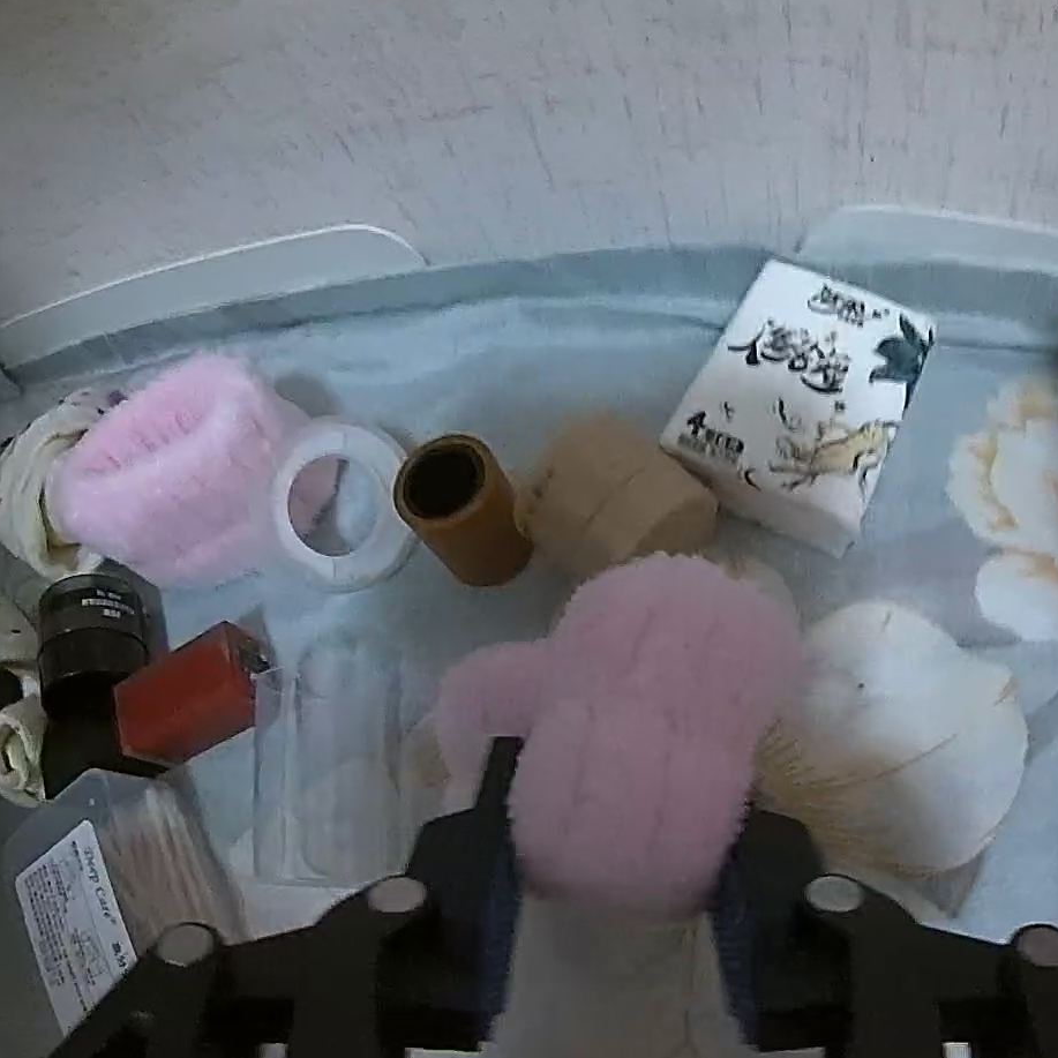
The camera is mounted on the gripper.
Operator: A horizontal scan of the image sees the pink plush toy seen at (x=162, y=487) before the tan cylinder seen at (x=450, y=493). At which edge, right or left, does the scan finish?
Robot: Right
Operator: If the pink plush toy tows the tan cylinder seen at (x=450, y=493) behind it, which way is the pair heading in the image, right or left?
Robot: Left
